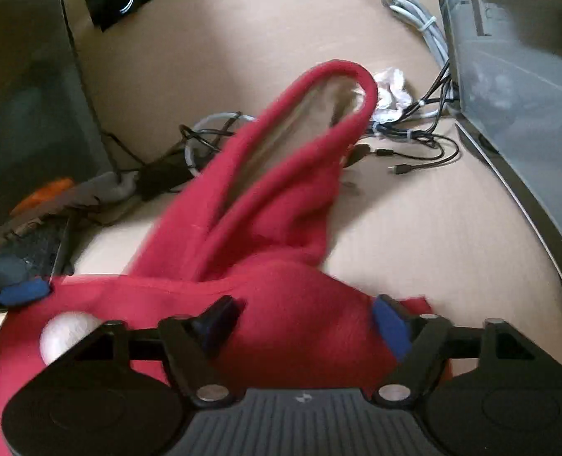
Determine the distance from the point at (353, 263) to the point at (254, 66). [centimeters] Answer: They're about 32.1 cm apart.
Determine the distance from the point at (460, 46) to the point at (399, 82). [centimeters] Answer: They're about 10.8 cm apart.
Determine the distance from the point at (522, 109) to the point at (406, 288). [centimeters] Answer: They're about 17.3 cm apart.
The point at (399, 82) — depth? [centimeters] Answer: 35.5 cm from the camera.
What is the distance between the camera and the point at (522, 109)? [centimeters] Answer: Around 17.7 cm.
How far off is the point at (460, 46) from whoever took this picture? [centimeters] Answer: The camera is 25.6 cm from the point at (460, 46).
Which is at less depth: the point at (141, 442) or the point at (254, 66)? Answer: The point at (141, 442), it seems.
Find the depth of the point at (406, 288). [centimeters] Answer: It's about 20.1 cm away.
